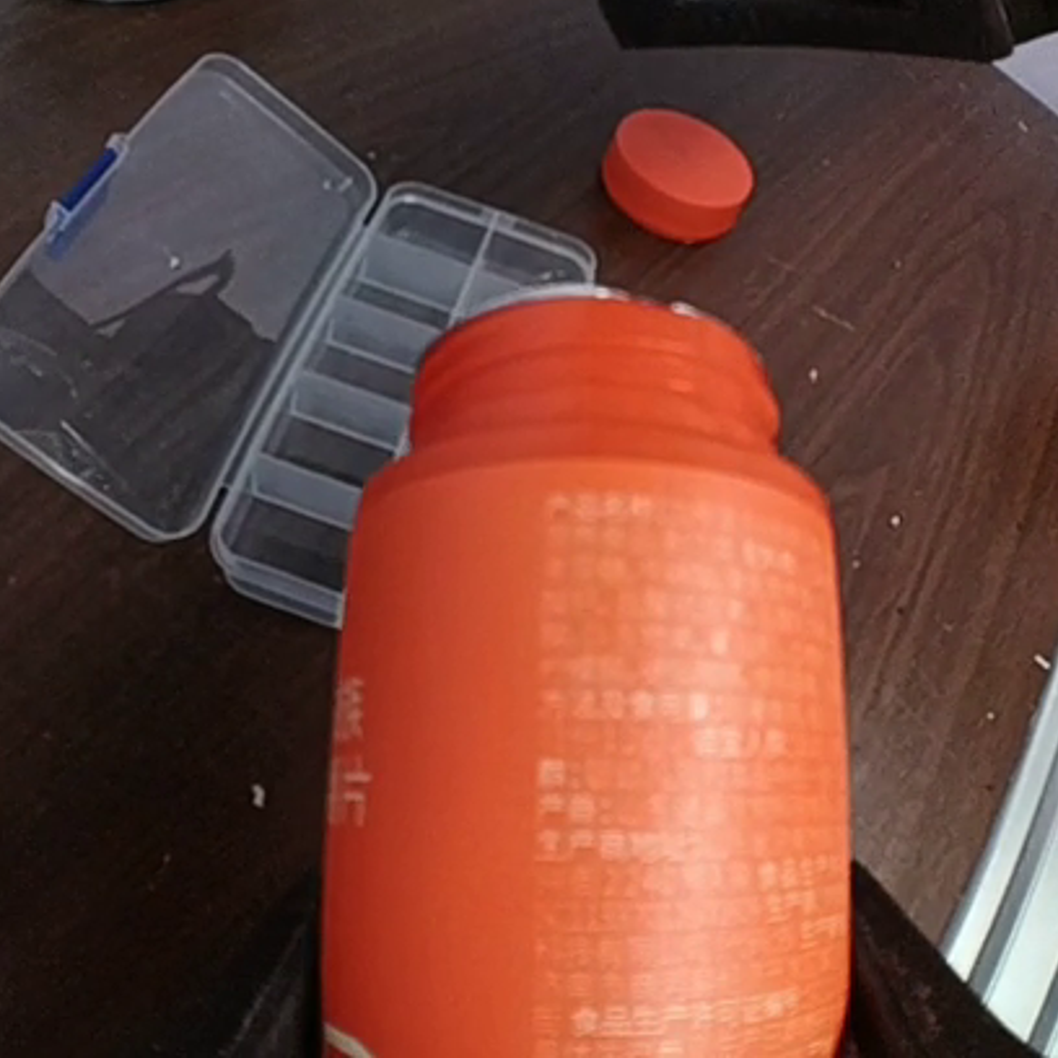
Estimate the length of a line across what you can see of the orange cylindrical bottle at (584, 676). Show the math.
Physical size ≈ 4.6 cm
Endpoints: (338, 676), (841, 676)
Apparent size = 841 − 338 = 503 px
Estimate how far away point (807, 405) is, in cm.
26.9
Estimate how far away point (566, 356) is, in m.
0.082
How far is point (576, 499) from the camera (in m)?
0.070
